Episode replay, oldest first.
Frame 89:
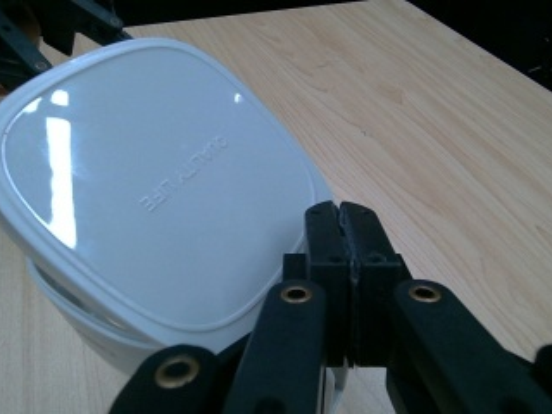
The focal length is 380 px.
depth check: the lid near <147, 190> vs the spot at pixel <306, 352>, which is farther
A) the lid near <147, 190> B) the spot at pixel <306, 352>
A)
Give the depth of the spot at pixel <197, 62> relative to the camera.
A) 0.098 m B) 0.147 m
B)
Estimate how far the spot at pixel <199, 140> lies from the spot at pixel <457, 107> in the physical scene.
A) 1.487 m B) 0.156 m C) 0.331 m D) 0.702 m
C)
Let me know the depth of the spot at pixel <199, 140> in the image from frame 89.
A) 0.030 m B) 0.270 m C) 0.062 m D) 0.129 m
D)
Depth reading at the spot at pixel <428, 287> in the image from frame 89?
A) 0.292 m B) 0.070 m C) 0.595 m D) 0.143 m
B)
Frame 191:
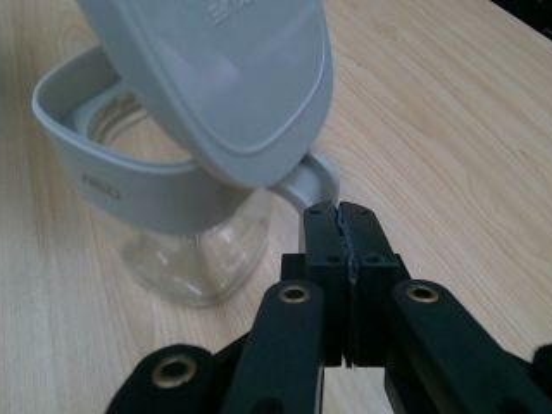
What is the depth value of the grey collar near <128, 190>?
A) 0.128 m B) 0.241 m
A)
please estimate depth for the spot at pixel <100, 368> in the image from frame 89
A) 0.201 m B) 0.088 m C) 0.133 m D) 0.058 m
A)
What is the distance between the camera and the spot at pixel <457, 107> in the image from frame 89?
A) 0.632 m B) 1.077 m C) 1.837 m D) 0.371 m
D)
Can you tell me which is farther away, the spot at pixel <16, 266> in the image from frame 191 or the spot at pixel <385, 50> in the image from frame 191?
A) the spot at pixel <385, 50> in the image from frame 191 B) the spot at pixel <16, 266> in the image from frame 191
A)
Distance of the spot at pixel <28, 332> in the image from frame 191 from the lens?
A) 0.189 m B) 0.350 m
A)
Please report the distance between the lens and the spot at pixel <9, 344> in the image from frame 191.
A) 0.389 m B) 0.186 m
B)
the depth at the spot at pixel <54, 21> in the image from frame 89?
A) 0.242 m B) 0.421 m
A)
